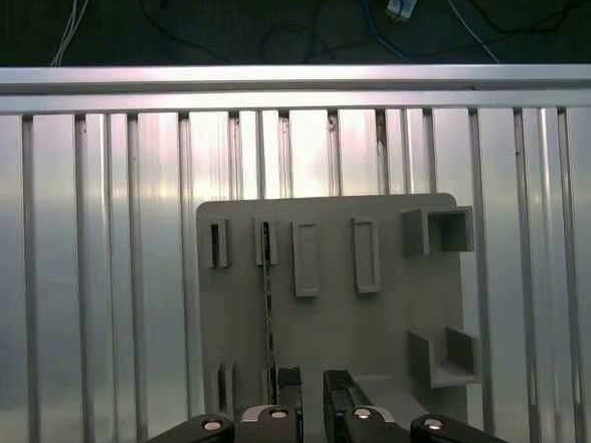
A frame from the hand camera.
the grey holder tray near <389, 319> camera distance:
31.1 centimeters
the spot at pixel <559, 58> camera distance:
125.3 centimeters
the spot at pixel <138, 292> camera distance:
30.5 centimeters
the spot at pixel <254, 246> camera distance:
30.4 centimeters
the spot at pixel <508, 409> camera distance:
32.3 centimeters
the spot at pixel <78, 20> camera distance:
111.5 centimeters
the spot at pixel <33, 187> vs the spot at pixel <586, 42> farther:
the spot at pixel <586, 42>
